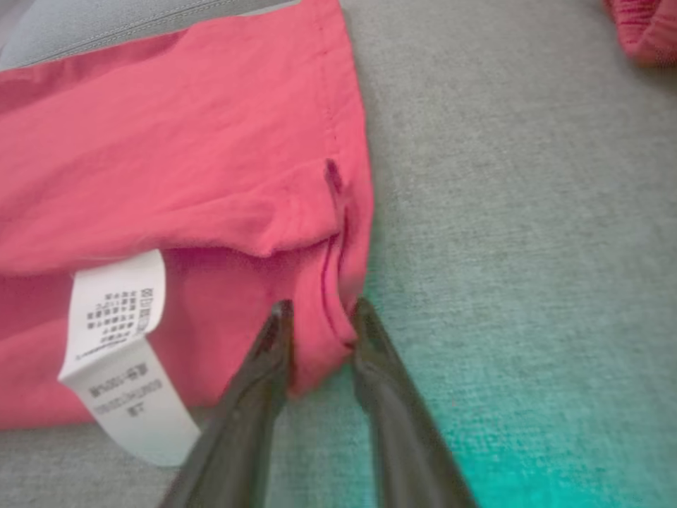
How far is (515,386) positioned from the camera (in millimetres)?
86

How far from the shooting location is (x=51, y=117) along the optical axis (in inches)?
7.53

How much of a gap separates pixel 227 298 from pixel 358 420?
0.050m

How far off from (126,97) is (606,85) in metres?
0.224

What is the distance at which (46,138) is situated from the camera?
0.574 feet

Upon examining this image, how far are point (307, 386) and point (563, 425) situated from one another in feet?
0.203

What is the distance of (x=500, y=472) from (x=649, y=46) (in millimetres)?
152

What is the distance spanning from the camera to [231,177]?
12.8cm

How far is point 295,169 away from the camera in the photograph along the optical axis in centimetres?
11.6

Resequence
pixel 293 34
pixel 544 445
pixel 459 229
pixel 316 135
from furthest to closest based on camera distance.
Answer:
1. pixel 293 34
2. pixel 316 135
3. pixel 459 229
4. pixel 544 445

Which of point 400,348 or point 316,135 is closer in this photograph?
point 400,348

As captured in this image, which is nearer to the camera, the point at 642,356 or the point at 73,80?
the point at 642,356

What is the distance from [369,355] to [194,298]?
0.185ft

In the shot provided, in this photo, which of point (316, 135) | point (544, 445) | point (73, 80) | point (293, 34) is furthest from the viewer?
point (73, 80)

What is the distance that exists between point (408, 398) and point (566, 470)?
46 millimetres

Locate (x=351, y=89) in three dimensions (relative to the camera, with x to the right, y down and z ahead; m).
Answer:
(0.005, -0.068, 0.149)

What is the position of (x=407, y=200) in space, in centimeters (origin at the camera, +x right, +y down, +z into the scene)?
(2.3, -1.8, 11.9)

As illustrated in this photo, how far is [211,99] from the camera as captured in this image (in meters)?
0.168

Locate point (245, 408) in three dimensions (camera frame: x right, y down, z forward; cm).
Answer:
(-1.8, 3.0, 6.3)

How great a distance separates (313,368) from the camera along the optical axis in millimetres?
86

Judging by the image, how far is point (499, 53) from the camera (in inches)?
6.29

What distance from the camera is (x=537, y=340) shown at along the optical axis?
0.299 feet
